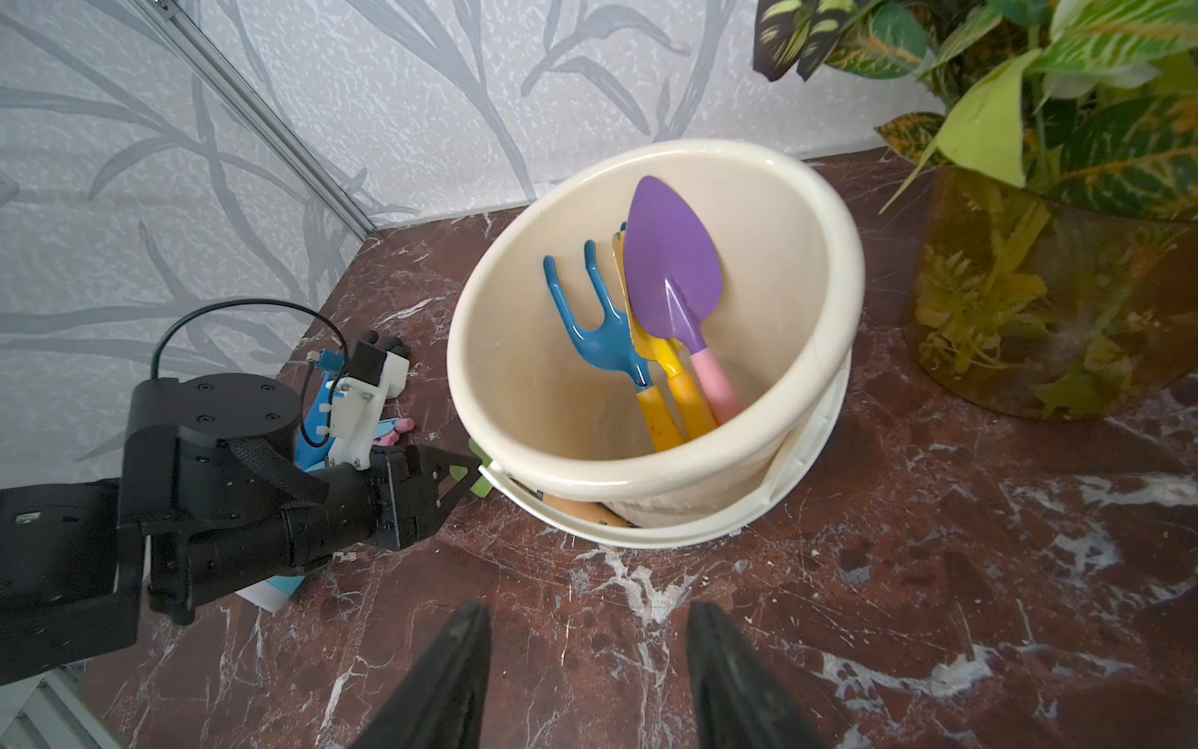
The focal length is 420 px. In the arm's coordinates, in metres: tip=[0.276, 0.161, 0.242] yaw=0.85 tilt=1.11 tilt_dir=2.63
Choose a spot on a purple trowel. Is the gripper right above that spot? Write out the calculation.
Purple trowel: pixel (674, 273)
Going straight down, the gripper lands at: (724, 668)
Gap right in the image ≈ 0.018 m (as if seen from straight overhead; perspective puts the point's pixel left of the landing spot)
Gap up in the image ≈ 0.213 m
Image right, in the arm's axes = (cos(yaw), sin(yaw)) = (cos(0.85), sin(0.85)) = (0.660, 0.751)
Image up, in the arm's axes = (-sin(yaw), cos(yaw)) = (-0.751, 0.660)
Move = gap right × image right + gap up × image up = 0.018 × (0.660, 0.751) + 0.213 × (-0.751, 0.660) = (-0.148, 0.154) m
Goal = tip + move = (0.276, 0.161) + (-0.148, 0.154) = (0.128, 0.315) m
Distance to move = √((-0.148)² + 0.154²) = 0.214 m
Lined up (within 0.02 m)? 0.214 ≥ 0.02, so no
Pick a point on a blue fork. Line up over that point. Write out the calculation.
Blue fork: pixel (608, 349)
Going straight down, the gripper lands at: (724, 668)
Gap right in the image ≈ -0.039 m
Gap up in the image ≈ 0.180 m
Image right, in the arm's axes = (cos(yaw), sin(yaw)) = (cos(0.85), sin(0.85)) = (0.660, 0.751)
Image up, in the arm's axes = (-sin(yaw), cos(yaw)) = (-0.751, 0.660)
Move = gap right × image right + gap up × image up = -0.039 × (0.660, 0.751) + 0.180 × (-0.751, 0.660) = (-0.161, 0.090) m
Goal = tip + move = (0.276, 0.161) + (-0.161, 0.090) = (0.115, 0.251) m
Distance to move = √((-0.161)² + 0.090²) = 0.184 m
Lined up to begin with (within 0.02 m)? 0.184 ≥ 0.02, so no
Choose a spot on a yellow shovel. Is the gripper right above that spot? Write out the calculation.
Yellow shovel: pixel (674, 383)
Going straight down, the gripper lands at: (724, 668)
Gap right in the image ≈ 0.001 m
Gap up in the image ≈ 0.158 m
Image right, in the arm's axes = (cos(yaw), sin(yaw)) = (cos(0.85), sin(0.85)) = (0.660, 0.751)
Image up, in the arm's axes = (-sin(yaw), cos(yaw)) = (-0.751, 0.660)
Move = gap right × image right + gap up × image up = 0.001 × (0.660, 0.751) + 0.158 × (-0.751, 0.660) = (-0.118, 0.105) m
Goal = tip + move = (0.276, 0.161) + (-0.118, 0.105) = (0.158, 0.266) m
Distance to move = √((-0.118)² + 0.105²) = 0.158 m
Lined up (within 0.02 m)? 0.158 ≥ 0.02, so no
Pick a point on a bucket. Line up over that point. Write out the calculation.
Bucket: pixel (519, 362)
Going straight down, the gripper lands at: (724, 668)
Gap right in the image ≈ -0.096 m
Gap up in the image ≈ 0.163 m
Image right, in the arm's axes = (cos(yaw), sin(yaw)) = (cos(0.85), sin(0.85)) = (0.660, 0.751)
Image up, in the arm's axes = (-sin(yaw), cos(yaw)) = (-0.751, 0.660)
Move = gap right × image right + gap up × image up = -0.096 × (0.660, 0.751) + 0.163 × (-0.751, 0.660) = (-0.186, 0.035) m
Goal = tip + move = (0.276, 0.161) + (-0.186, 0.035) = (0.090, 0.196) m
Distance to move = √((-0.186)² + 0.035²) = 0.189 m
Lined up to begin with (within 0.02 m)? 0.189 ≥ 0.02, so no
